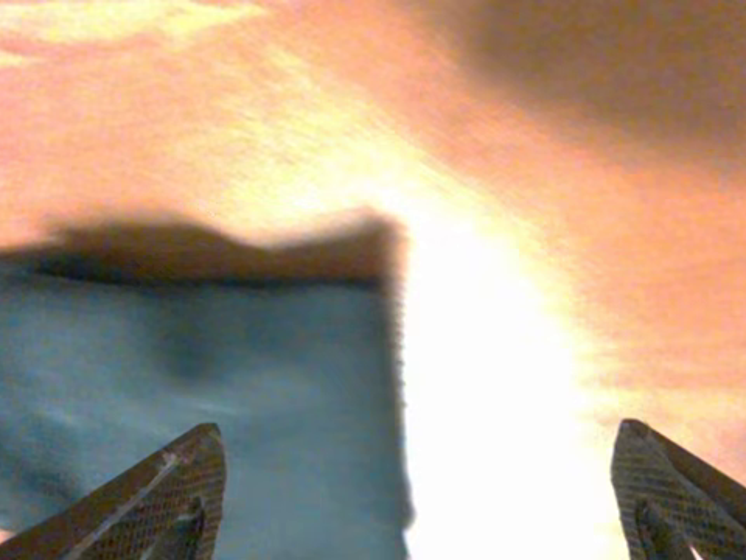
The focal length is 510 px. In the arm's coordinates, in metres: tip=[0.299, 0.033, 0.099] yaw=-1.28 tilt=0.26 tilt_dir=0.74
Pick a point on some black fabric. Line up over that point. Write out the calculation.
Black fabric: at (83, 363)
Spot straight below the gripper: (448, 312)
Offset right in the image ≈ -0.163 m
Offset up in the image ≈ -0.029 m
Image right, in the arm's axes = (cos(yaw), sin(yaw)) = (cos(-1.28), sin(-1.28)) = (0.287, -0.958)
Image up, in the arm's axes = (-sin(yaw), cos(yaw)) = (0.958, 0.287)
Move = offset right × image right + offset up × image up = -0.163 × (0.287, -0.958) + (-0.029) × (0.958, 0.287) = (-0.075, 0.148) m
New position = tip + move = (0.299, 0.033) + (-0.075, 0.148) = (0.224, 0.181) m
Distance to move = √((-0.075)² + 0.148²) = 0.166 m
Lined up to begin with (within 0.02 m)? 0.166 ≥ 0.02, so no
